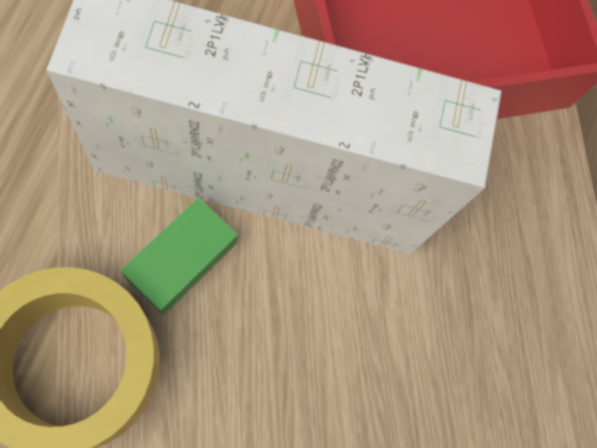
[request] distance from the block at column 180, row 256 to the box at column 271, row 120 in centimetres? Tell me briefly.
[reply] Looks like 14 centimeters.
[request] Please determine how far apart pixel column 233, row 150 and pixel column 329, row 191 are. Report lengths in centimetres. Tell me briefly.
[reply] ~6 centimeters
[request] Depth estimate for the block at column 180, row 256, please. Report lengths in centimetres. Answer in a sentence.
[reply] The camera is 45 centimeters from the block at column 180, row 256.
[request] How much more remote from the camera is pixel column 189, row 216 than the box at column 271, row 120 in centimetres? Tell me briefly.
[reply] 11 centimeters.
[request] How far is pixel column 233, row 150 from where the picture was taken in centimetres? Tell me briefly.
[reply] Estimated at 39 centimeters.
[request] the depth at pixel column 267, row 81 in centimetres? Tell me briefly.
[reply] Somewhere near 36 centimeters.
